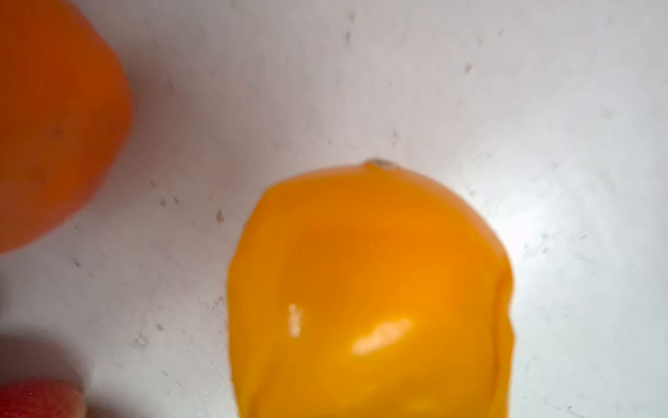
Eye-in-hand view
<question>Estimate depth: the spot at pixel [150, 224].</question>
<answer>Close to 160 millimeters.</answer>
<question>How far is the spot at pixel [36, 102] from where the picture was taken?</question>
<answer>The camera is 98 millimeters from the spot at pixel [36, 102].</answer>
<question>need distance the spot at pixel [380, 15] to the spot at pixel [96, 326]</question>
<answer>It's about 149 millimeters.</answer>
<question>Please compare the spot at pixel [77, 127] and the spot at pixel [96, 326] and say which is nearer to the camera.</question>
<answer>the spot at pixel [77, 127]</answer>
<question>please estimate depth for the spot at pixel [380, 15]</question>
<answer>That's 152 millimeters.</answer>
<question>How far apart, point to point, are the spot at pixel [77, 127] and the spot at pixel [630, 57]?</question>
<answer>Approximately 184 millimeters.</answer>
